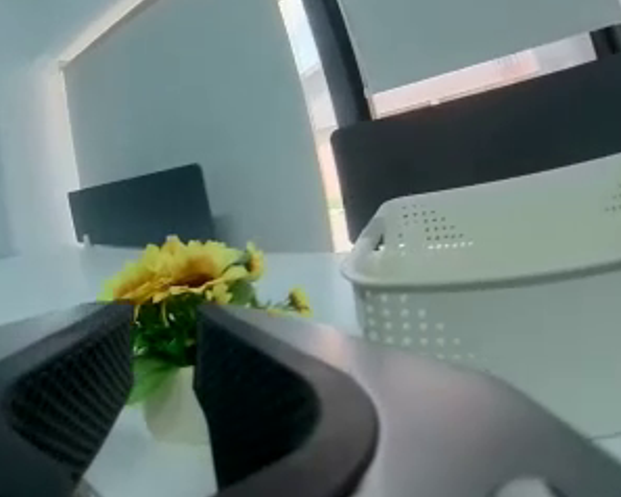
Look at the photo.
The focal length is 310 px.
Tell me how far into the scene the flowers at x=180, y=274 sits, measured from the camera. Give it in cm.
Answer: 25.3 cm, roughly.
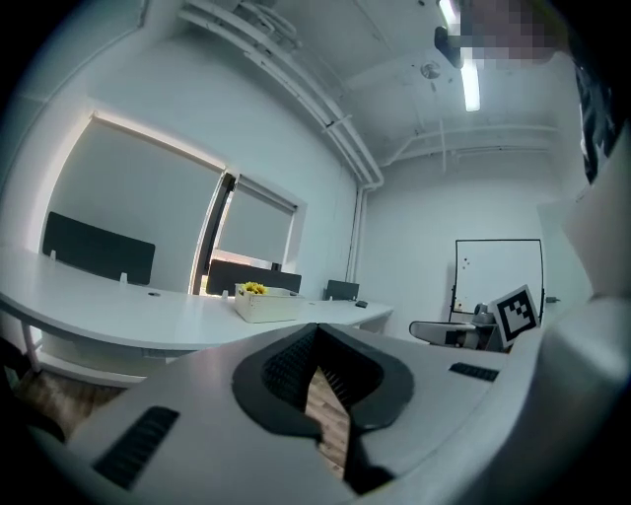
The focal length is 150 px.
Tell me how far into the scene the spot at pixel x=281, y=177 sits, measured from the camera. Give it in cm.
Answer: 128.5 cm, roughly.
